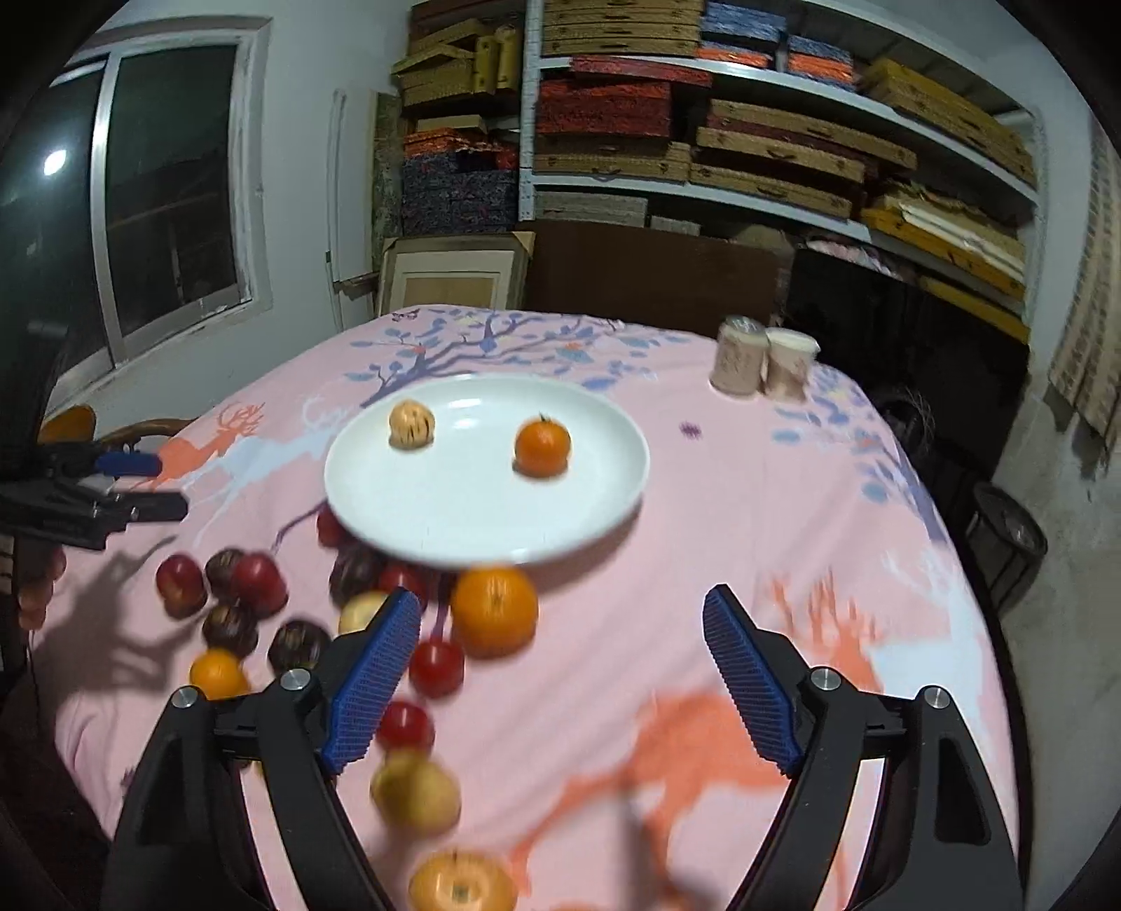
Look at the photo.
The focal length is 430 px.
Please tell me the depth of the can at x=741, y=340 as seen from the camera. (in cm) Use a full sentence.
Answer: The range from the camera to the can at x=741, y=340 is 47.5 cm.
What's the actual width across the small orange at x=492, y=599? (in cm) Use a full sentence.
Answer: For the small orange at x=492, y=599, the width is 4.6 cm.
Work out how far the white plate at x=449, y=504 is from the can at x=741, y=340. (in cm) Use a full sentence.
Answer: The real-world distance between the white plate at x=449, y=504 and the can at x=741, y=340 is approximately 38.9 cm.
